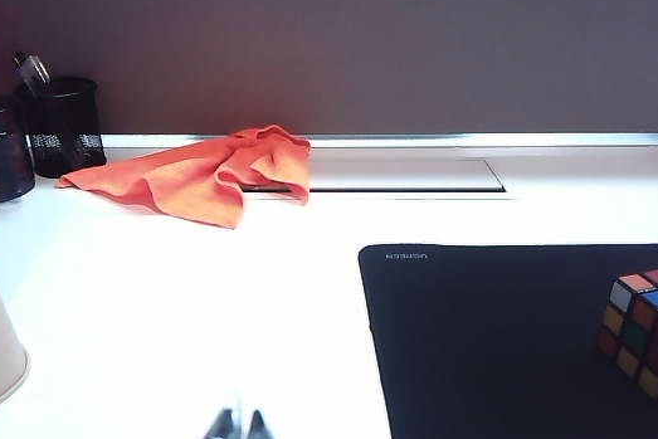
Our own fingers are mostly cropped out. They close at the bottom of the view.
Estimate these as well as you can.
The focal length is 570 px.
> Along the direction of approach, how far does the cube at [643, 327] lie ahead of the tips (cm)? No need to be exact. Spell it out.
Twenty-one centimetres.
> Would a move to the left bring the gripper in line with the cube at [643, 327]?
No.
